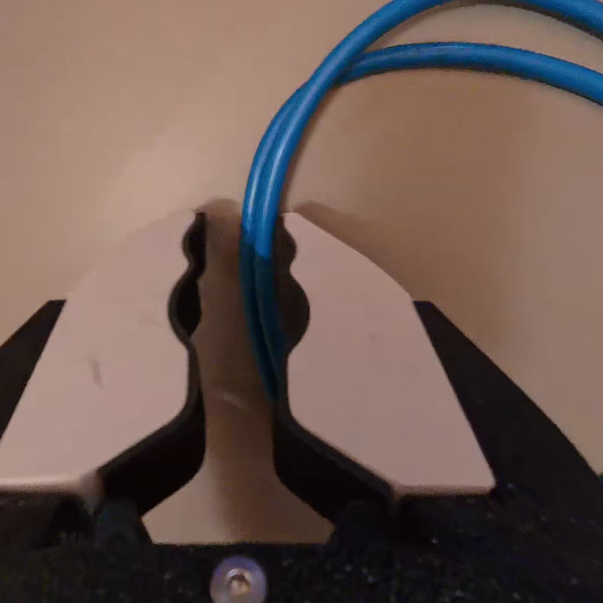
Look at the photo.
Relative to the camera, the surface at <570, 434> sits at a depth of 17.3 cm.
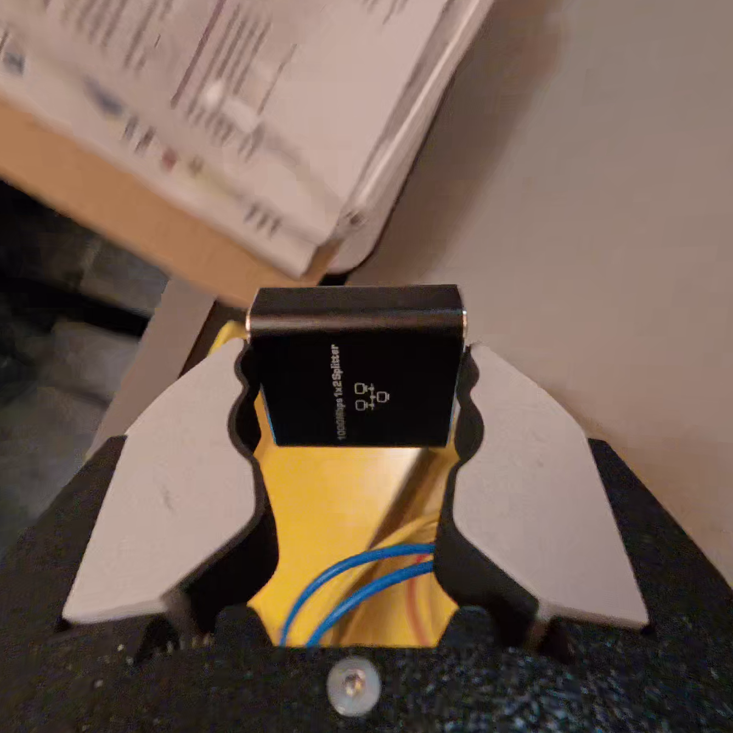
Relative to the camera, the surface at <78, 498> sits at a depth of 7.4 cm.
